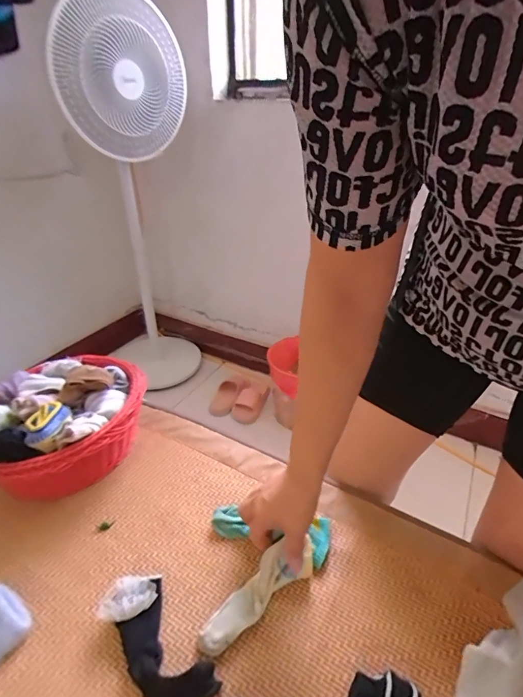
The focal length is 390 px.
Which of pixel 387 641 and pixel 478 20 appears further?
pixel 387 641

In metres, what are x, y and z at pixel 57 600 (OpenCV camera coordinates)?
(-0.248, 0.307, 0.472)

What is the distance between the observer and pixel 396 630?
1.438 feet

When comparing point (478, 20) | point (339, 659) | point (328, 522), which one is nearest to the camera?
point (478, 20)

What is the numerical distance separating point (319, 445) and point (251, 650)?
0.792 ft

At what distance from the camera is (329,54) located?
209 millimetres

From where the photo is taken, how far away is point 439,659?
415mm

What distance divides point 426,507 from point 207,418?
2.518 feet

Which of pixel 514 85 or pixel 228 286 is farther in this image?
pixel 228 286

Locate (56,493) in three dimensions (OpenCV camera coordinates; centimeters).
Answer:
(-30.0, 21.2, 56.6)

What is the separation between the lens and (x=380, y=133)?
0.783ft

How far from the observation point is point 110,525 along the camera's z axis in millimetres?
549

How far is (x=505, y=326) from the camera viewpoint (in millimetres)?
347

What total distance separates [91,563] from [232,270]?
4.040 feet

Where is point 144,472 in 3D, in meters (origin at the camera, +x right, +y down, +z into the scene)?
(-0.190, 0.201, 0.626)

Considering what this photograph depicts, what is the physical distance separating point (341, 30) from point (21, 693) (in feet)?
2.072

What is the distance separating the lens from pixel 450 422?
0.549 metres

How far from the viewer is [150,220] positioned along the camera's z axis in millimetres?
1411

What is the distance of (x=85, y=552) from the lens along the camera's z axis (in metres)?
0.519

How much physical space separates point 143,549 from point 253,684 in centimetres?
20.8

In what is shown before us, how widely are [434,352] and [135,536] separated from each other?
20.09 inches

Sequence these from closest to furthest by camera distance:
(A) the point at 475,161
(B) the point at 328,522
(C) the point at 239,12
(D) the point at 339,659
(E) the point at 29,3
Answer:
(A) the point at 475,161 → (D) the point at 339,659 → (B) the point at 328,522 → (E) the point at 29,3 → (C) the point at 239,12
